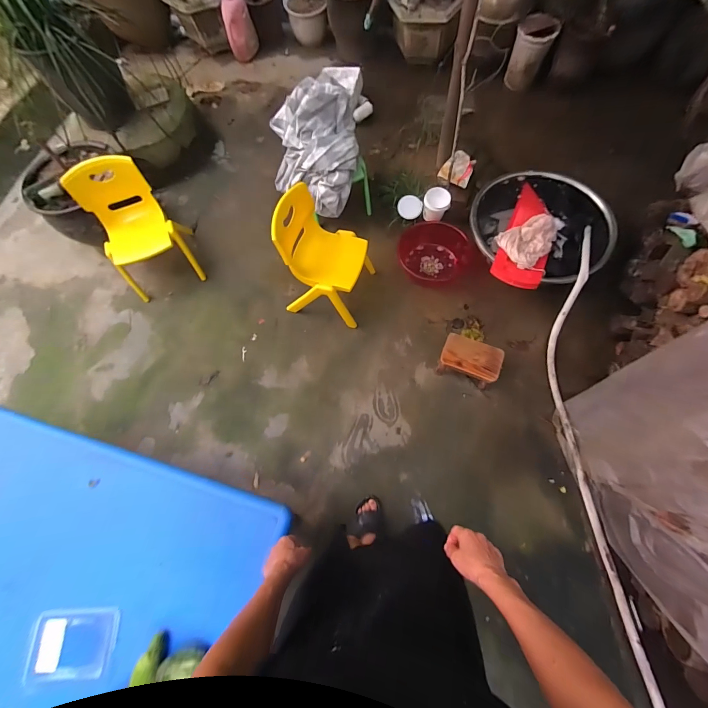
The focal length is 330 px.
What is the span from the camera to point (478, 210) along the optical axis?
1.547m

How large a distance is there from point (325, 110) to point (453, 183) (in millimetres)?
724

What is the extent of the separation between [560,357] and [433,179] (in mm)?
1064

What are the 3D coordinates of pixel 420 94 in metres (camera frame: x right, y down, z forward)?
(0.393, -1.545, 1.960)

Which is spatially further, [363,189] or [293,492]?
[363,189]

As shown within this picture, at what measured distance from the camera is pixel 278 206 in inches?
46.32

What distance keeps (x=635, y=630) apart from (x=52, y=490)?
189.8 cm

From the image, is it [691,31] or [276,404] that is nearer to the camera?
[276,404]

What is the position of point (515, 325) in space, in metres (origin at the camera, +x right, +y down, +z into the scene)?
(0.750, -0.132, 1.530)

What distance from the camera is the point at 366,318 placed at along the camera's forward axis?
1.596 m

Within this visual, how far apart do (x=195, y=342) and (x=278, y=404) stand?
1.722 feet

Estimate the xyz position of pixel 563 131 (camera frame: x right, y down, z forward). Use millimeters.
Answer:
(1295, -1372, 2038)

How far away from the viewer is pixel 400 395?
4.643 feet

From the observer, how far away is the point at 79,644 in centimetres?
75.9

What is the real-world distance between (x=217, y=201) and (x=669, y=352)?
1.994 metres

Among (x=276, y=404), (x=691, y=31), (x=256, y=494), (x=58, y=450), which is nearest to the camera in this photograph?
(x=58, y=450)

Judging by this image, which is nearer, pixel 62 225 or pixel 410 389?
pixel 410 389

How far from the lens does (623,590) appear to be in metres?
1.093

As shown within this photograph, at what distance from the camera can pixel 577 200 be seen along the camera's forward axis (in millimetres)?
1545

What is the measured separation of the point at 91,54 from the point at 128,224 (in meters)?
0.796

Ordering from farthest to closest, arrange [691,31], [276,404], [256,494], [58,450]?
[691,31] → [276,404] → [256,494] → [58,450]

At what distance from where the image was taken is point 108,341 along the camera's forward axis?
5.002 feet

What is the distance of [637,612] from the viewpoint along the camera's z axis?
1.064 m
